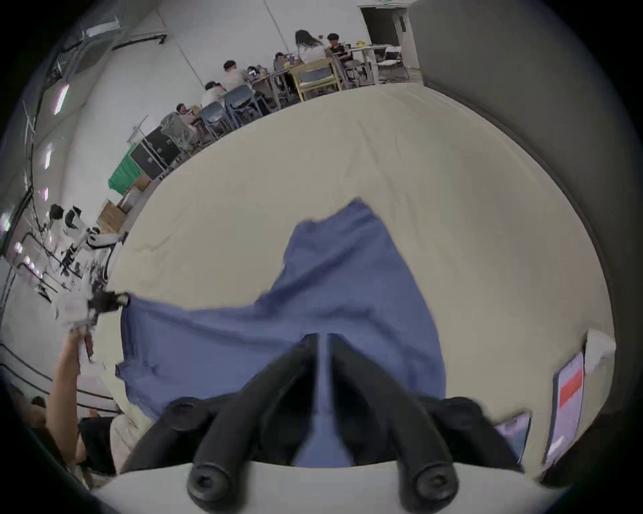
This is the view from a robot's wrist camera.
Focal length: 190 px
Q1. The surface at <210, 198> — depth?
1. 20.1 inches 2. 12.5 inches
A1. 1

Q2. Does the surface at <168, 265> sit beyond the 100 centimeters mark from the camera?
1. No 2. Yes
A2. 1

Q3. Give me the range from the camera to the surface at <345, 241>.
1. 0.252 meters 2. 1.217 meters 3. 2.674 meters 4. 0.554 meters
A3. 1

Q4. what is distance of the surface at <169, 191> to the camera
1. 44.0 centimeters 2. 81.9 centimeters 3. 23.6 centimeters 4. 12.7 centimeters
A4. 2

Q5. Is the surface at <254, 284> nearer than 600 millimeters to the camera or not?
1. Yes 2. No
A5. 1

